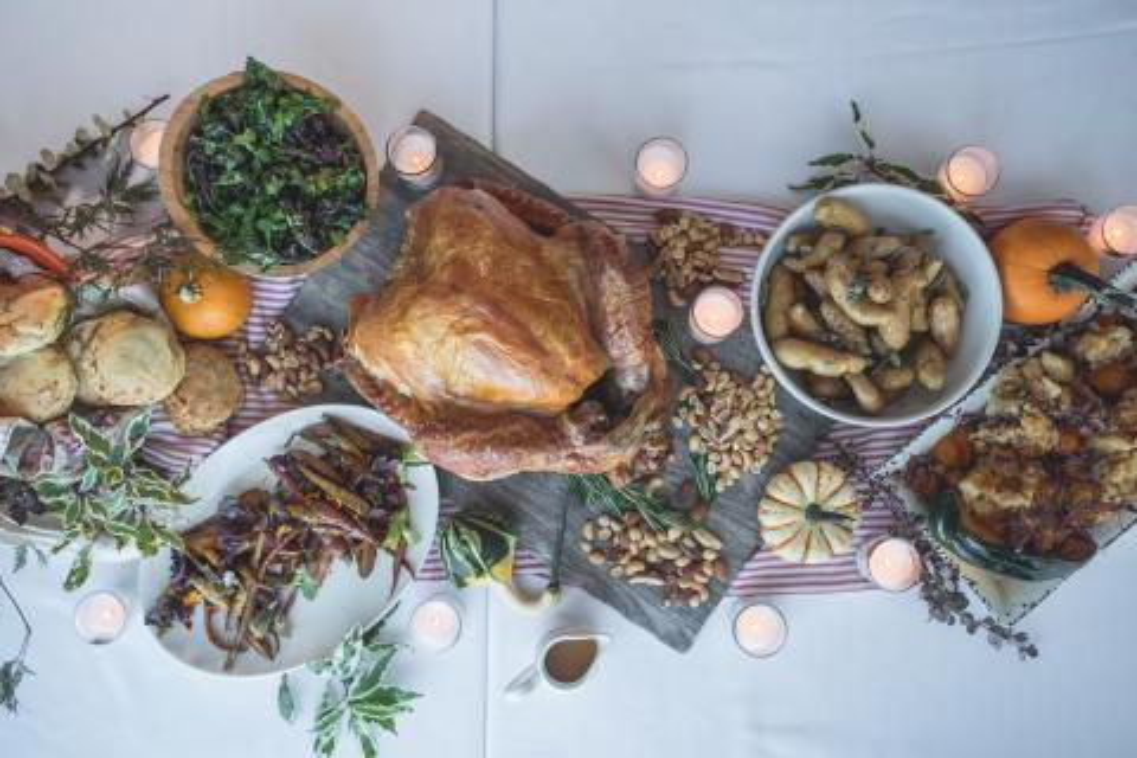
please estimate depth for the white serving bowl near (951, 252)
I need it in meters. Roughly is fine. 1.2 m
Which lies at a shorter distance from the camera: the roasted turkey or the white ceramic plate near (342, 576)? the roasted turkey
Report the depth value at the white bowl of potatoes near (877, 306). I need it in meters. Roughly is fine. 1.2 m
how far the white ceramic plate near (342, 576) from the white bowl of potatoes near (877, 306)
I need it in meters. Roughly is fine. 0.6 m
Is the gap between the camera and the surface at (730, 567) smaller than 2 m? Answer yes or no. yes
